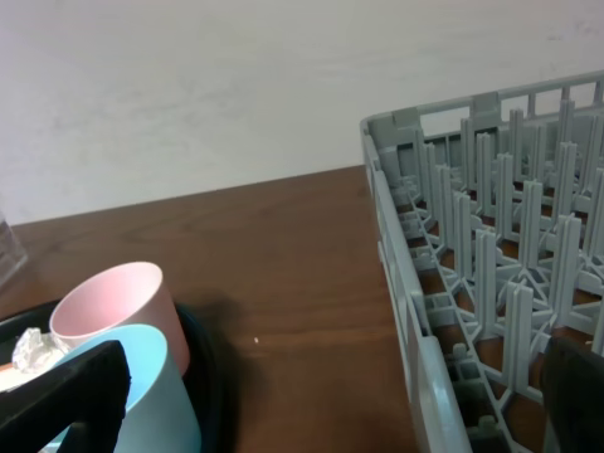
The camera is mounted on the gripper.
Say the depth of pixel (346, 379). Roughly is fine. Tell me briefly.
Close to 29 centimetres.

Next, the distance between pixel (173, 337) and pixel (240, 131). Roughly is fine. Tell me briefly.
37 centimetres or so.

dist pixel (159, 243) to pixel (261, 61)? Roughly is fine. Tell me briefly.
approx 28 centimetres

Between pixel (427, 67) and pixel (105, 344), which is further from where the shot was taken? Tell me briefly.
Pixel (427, 67), I'd say.

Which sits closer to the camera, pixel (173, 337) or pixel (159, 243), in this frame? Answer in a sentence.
Pixel (173, 337) is nearer the lens.

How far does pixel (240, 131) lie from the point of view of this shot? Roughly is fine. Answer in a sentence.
I'd say 60 centimetres.

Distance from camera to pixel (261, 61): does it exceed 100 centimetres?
No.

